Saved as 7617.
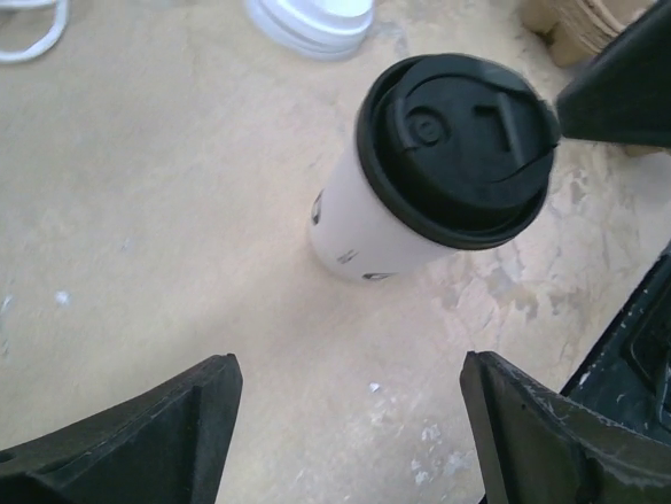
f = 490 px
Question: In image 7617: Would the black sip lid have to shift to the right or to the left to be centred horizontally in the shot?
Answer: left

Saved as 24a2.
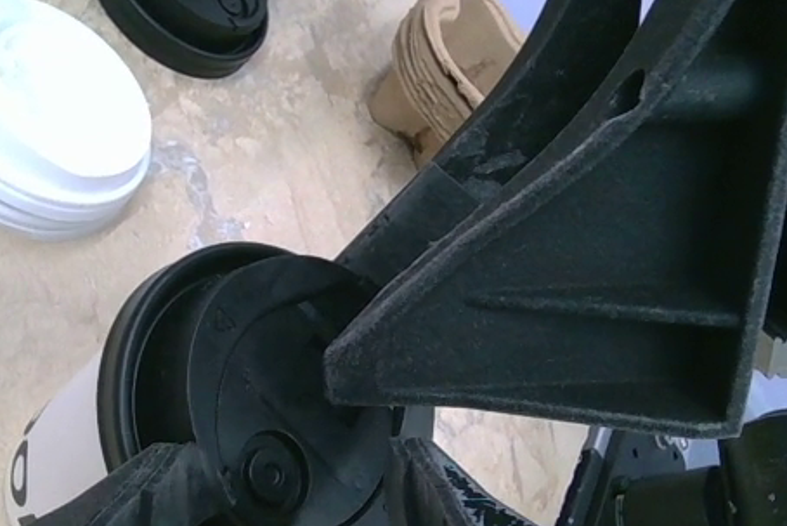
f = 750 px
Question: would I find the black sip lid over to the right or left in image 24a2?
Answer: left

